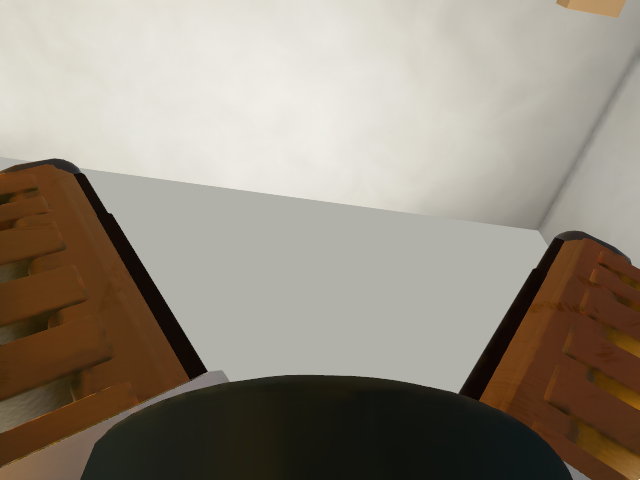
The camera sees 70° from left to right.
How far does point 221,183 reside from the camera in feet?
8.282

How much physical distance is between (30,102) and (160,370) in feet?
8.834

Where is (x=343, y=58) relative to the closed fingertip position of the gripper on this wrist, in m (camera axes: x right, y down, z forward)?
(0.109, -0.845, 1.991)

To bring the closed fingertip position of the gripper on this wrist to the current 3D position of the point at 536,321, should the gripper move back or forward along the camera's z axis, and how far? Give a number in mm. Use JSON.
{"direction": "back", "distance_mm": 34}

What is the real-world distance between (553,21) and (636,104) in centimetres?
53.6

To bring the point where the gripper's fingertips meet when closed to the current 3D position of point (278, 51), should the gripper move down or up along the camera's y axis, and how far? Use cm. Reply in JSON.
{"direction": "up", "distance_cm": 87.0}

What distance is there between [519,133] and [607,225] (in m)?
0.612

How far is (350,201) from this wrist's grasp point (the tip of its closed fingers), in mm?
2489

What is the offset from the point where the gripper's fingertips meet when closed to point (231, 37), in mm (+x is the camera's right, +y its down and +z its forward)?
(-401, -919, 1938)

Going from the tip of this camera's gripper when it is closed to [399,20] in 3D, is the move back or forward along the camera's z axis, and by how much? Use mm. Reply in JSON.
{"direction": "forward", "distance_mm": 1890}

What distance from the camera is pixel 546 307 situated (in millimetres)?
88

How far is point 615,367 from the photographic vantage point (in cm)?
7.6

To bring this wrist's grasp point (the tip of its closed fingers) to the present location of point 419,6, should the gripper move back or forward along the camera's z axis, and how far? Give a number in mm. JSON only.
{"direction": "forward", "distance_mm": 1856}

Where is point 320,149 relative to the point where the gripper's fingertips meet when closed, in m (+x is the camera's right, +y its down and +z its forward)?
(0.002, -0.479, 2.276)

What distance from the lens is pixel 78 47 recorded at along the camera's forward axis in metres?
2.087

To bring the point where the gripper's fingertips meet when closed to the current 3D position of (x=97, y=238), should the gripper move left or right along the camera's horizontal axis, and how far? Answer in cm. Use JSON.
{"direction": "left", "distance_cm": 4.1}

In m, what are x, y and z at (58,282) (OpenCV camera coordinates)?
(-0.041, 0.007, 0.072)

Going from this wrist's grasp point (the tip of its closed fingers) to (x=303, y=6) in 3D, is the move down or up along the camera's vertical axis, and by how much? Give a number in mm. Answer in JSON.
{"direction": "up", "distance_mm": 1018}

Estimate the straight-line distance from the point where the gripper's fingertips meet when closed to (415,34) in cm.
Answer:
217.9

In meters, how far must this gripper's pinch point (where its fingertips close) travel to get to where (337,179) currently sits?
2.411
